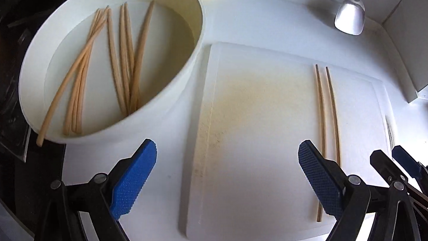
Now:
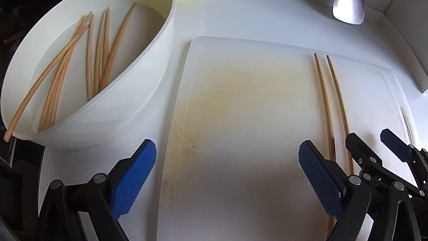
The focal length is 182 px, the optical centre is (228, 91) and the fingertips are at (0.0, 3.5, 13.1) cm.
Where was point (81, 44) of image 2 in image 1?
[101, 40]
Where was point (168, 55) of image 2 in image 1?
[195, 61]
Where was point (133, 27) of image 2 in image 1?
[155, 26]
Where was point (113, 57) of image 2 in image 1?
[140, 58]
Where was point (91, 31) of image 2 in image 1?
[110, 27]
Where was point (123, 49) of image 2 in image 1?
[149, 50]
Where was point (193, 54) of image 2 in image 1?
[214, 59]
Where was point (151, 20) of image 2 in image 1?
[173, 21]
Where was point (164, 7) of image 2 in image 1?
[185, 11]
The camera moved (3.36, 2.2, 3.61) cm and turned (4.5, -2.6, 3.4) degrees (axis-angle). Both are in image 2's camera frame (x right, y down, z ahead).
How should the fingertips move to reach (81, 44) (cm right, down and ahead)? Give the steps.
In image 1: (101, 40)
Lens distortion: too large to triangulate
Depth by eye ~ 20.5 cm
Right of the camera ~ -22.6 cm
Down from the camera ~ -7.2 cm
Offset = (right, down, depth) - fingertips = (-22.6, -7.2, 20.5) - (0.0, 3.5, 13.1) = (-22.6, -10.7, 7.4) cm
Between the fingers? no
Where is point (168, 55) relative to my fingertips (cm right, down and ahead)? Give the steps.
In image 1: (195, 61)
Lens distortion: too large to triangulate
Depth by eye ~ 19.0 cm
Right of the camera ~ -6.6 cm
Down from the camera ~ -3.9 cm
Offset = (right, down, depth) - fingertips = (-6.6, -3.9, 19.0) - (0.0, 3.5, 13.1) = (-6.6, -7.4, 5.9) cm
Between the fingers? no
